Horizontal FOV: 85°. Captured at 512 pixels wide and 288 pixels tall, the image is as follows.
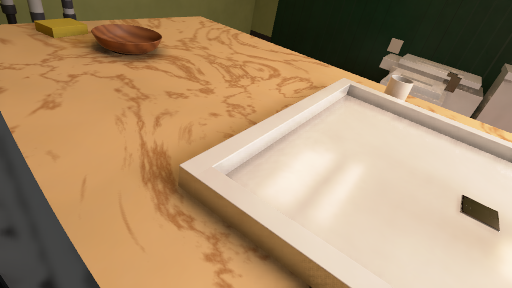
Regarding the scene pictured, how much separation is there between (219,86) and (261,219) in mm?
482

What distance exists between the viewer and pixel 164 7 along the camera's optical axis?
342.9 centimetres

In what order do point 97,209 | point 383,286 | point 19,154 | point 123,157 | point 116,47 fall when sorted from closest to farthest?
point 19,154 < point 383,286 < point 97,209 < point 123,157 < point 116,47

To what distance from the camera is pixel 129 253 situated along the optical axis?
32.1 centimetres

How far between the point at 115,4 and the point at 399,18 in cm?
339.0

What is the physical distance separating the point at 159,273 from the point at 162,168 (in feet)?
0.583

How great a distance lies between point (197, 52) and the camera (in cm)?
94.3

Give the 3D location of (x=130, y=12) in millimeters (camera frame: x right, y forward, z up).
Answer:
(-1389, 3121, 1456)

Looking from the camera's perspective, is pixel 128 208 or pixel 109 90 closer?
pixel 128 208

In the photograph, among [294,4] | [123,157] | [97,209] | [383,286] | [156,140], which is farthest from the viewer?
[294,4]

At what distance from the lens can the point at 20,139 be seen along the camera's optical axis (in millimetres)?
441

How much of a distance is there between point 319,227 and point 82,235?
30.1 cm

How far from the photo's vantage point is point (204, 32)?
1169 mm

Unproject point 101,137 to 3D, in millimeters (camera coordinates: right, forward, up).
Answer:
(-264, 482, 11)

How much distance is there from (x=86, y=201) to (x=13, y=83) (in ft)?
1.287

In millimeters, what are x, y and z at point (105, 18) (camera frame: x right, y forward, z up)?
(-1569, 2938, 1308)

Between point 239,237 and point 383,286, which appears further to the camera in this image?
point 239,237

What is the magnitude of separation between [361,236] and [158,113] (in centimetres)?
43.9

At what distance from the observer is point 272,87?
811 millimetres

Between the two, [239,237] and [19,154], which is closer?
[19,154]

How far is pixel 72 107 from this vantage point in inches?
21.27

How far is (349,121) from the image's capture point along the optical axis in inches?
27.81

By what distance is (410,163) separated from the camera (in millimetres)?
592
